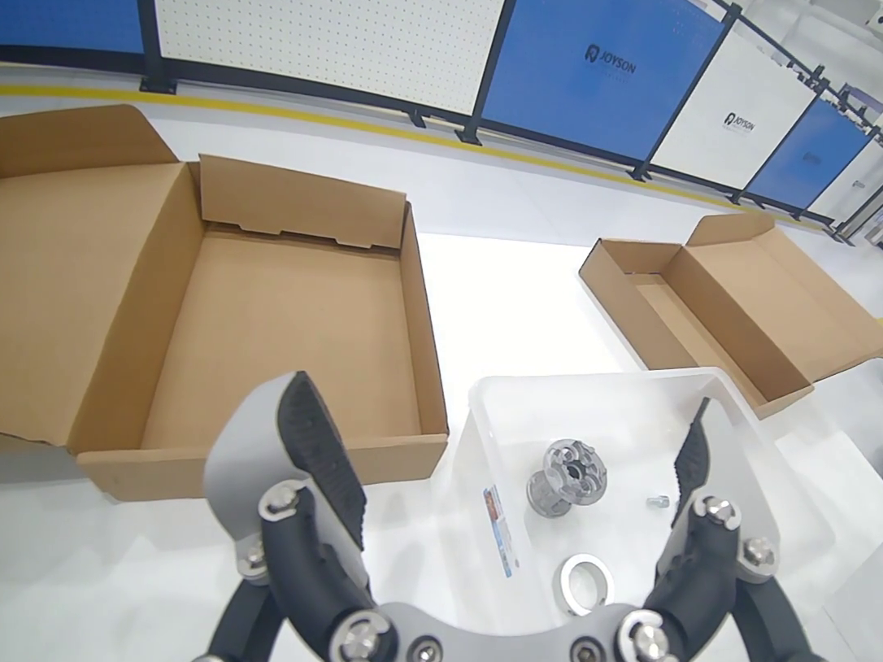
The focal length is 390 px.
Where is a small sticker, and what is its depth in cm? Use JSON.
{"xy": [499, 526], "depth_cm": 26.5}
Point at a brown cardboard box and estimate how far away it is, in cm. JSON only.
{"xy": [130, 320], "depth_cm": 27.5}
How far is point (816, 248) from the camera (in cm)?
317.8
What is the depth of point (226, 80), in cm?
155.1
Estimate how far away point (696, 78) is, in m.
2.12
